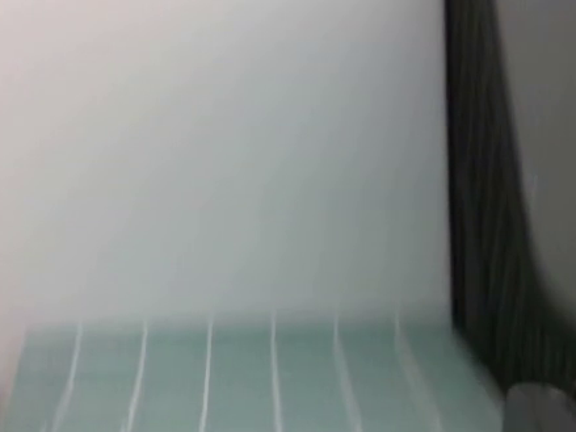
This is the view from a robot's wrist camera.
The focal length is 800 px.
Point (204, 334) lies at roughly 0.61 m from the camera.
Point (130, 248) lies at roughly 0.60 m from the camera.
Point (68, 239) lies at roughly 0.59 m from the camera.
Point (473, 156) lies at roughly 0.53 m from the camera.
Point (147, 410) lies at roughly 0.52 m from the camera.
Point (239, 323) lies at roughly 0.62 m from the camera.
